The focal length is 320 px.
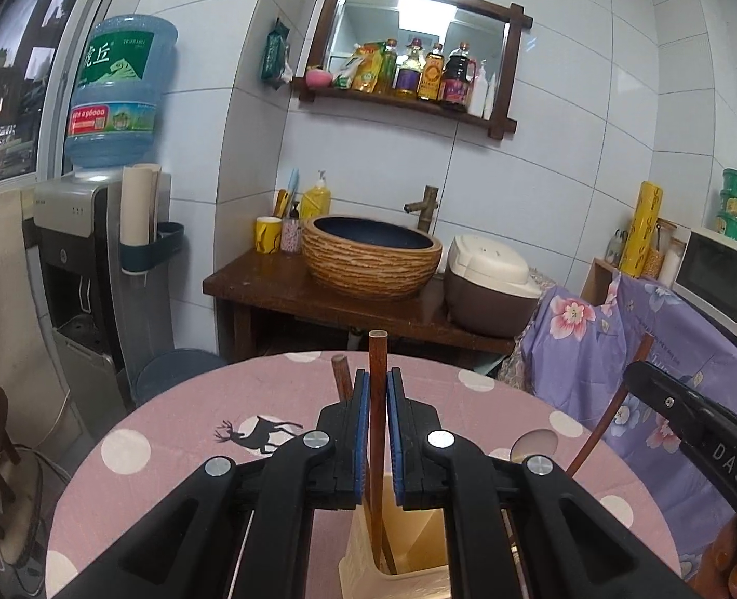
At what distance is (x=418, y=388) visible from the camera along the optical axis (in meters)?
0.500

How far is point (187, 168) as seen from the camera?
673 mm

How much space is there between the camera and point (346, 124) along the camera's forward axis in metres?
0.968

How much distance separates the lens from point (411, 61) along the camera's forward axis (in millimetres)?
797

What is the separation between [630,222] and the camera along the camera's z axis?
0.975 metres

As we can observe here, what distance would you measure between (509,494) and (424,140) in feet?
3.574

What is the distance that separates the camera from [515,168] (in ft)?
3.186

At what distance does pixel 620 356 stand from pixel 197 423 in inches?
40.99

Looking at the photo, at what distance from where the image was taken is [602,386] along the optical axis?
648 millimetres

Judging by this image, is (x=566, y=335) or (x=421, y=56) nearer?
(x=566, y=335)

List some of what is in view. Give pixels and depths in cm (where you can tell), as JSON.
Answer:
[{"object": "purple flowered cloth", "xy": [633, 340], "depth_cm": 74.3}, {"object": "white microwave", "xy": [731, 280]}, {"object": "woven-look basin bowl", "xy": [372, 254], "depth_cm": 69.3}, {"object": "dark brown wooden chopstick", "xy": [376, 416]}, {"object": "dark wooden washstand", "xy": [326, 306], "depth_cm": 71.8}, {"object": "blue jug", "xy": [118, 93]}]

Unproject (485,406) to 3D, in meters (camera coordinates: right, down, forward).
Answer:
(0.190, 0.175, 0.477)

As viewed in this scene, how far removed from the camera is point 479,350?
760 mm

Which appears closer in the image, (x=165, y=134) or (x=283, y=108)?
(x=165, y=134)

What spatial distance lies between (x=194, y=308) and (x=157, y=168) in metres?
0.438

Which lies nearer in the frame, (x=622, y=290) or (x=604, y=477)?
(x=604, y=477)

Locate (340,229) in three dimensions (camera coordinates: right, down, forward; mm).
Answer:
(-86, -214, 956)

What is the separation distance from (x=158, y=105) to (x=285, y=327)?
0.754m
